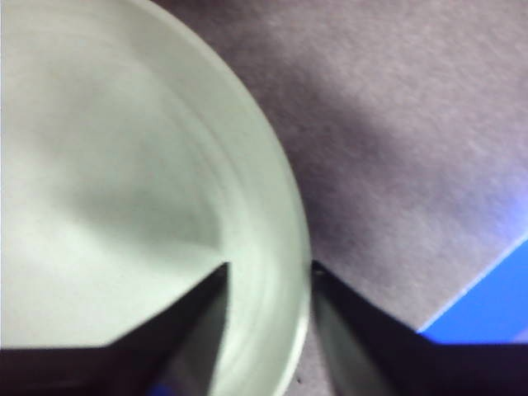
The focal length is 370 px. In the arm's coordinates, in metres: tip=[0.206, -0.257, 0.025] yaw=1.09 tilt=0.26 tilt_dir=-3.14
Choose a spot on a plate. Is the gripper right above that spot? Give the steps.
Plate: pixel (124, 165)
Going straight down, the gripper lands at: (271, 270)
Offset right in the picture ~ -0.059 m
Offset up in the picture ~ 0.038 m
Picture right, in the arm's axes = (cos(yaw), sin(yaw)) = (cos(1.09), sin(1.09)) = (0.462, 0.887)
Picture up, in the arm's axes = (-sin(yaw), cos(yaw)) = (-0.887, 0.462)
Move = offset right * picture right + offset up * picture up = -0.059 * (0.462, 0.887) + 0.038 * (-0.887, 0.462) = (-0.061, -0.035) m
Target = tip + move = (0.206, -0.257) + (-0.061, -0.035) = (0.145, -0.292) m
Length of the move = sqrt((-0.061)**2 + (-0.035)**2) = 0.070 m
Lined up (within 0.02 m)? 0.070 >= 0.02, so no
